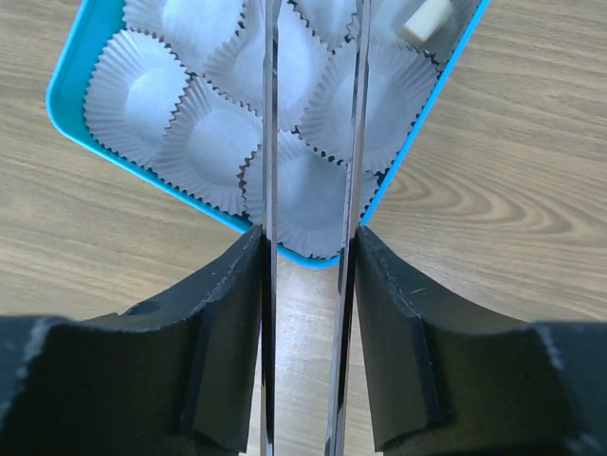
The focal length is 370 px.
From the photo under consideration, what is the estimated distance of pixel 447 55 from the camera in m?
0.229

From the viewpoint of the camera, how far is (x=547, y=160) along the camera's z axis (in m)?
0.250

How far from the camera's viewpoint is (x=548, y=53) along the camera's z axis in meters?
0.252

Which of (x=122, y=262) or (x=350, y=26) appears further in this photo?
(x=122, y=262)

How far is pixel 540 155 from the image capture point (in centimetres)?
25.1

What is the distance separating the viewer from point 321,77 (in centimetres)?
24.3

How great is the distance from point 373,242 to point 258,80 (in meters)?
0.175

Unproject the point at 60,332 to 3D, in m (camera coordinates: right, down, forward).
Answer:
(-0.023, 0.009, 0.034)

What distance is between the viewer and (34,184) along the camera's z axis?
0.278 m

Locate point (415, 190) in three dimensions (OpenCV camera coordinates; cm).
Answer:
(7.5, -3.0, 25.7)

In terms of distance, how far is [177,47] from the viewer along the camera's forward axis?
24.2cm

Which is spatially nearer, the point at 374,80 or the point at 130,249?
the point at 374,80

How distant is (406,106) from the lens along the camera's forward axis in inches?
9.17

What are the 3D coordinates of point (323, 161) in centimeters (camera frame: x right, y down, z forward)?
(1.1, -4.6, 24.2)

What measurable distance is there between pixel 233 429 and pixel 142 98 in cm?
21.7

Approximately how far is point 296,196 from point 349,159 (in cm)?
4.1

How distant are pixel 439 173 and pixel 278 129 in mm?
114

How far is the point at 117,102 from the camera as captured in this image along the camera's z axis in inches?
9.21

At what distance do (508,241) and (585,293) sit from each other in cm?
6.0

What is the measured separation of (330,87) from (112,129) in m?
0.142
